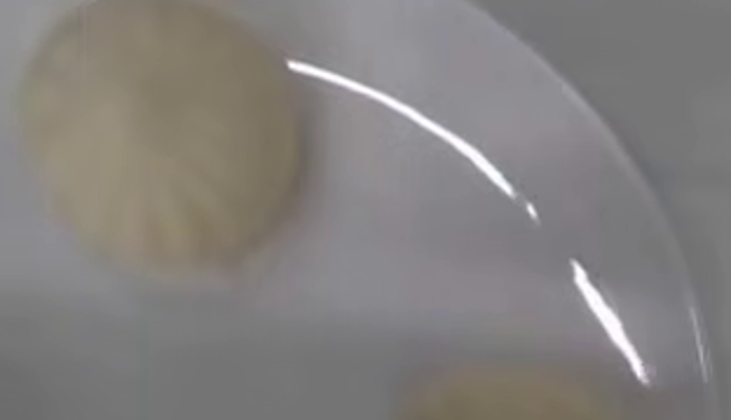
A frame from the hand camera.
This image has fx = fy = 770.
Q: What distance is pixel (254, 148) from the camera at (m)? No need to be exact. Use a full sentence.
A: Along the camera's viewing axis, pixel (254, 148) is 0.25 metres out.
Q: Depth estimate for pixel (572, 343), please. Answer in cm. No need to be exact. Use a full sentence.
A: The camera sees pixel (572, 343) at a depth of 25 centimetres.
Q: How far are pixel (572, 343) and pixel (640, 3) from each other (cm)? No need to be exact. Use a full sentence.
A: The Euclidean distance from pixel (572, 343) to pixel (640, 3) measures 13 centimetres.
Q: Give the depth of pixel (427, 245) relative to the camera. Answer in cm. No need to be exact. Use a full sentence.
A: In this image, the depth of pixel (427, 245) is roughly 25 centimetres.
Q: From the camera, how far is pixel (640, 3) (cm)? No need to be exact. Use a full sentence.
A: From the lens, pixel (640, 3) is about 28 centimetres away.
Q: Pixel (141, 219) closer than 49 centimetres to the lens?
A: Yes
